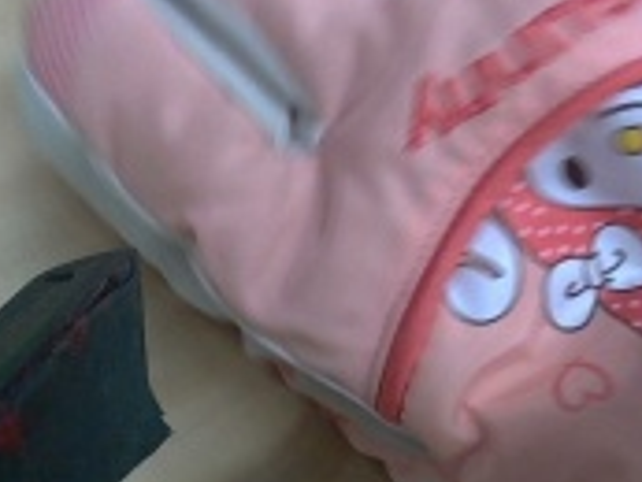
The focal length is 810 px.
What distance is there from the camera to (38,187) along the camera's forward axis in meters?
0.16

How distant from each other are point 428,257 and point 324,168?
19 mm

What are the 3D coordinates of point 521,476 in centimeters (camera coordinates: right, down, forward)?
(2.7, 3.1, 10.4)

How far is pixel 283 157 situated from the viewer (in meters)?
0.11

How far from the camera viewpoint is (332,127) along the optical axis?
0.11 metres

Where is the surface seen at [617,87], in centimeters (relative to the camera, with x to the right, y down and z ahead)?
(3.5, -1.8, 9.3)

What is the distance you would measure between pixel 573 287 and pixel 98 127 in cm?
7.1

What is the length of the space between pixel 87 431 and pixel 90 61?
0.186 ft

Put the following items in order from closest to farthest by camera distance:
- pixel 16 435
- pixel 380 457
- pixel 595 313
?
pixel 16 435
pixel 595 313
pixel 380 457

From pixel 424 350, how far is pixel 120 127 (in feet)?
0.18

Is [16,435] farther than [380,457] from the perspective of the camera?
No

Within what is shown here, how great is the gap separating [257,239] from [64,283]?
0.086 feet

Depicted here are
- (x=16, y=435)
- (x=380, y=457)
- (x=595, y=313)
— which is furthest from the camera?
(x=380, y=457)

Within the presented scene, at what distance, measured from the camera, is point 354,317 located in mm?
102

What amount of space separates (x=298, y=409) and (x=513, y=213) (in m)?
0.07

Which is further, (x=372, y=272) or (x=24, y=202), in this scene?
(x=24, y=202)

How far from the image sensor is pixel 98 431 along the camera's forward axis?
0.09 meters

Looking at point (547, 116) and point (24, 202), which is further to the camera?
point (24, 202)

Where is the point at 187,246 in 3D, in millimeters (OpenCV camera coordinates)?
(-18, 1, 113)

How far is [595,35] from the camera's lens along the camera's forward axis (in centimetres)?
9.6

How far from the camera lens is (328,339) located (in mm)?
104

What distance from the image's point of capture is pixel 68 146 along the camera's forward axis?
12.4 centimetres

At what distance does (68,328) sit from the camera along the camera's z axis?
0.08m
